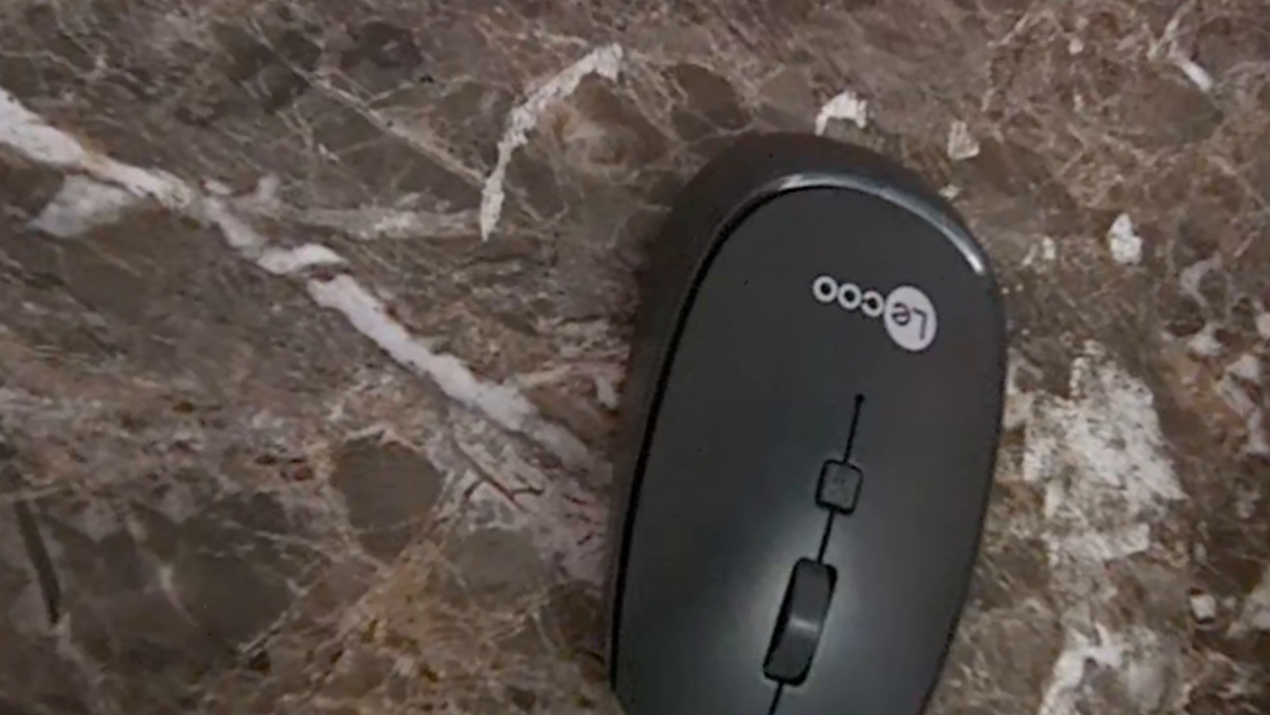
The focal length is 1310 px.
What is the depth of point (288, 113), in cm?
20.6
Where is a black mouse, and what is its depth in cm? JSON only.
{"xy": [816, 356], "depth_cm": 19.2}
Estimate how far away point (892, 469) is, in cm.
19.2
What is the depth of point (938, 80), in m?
0.245
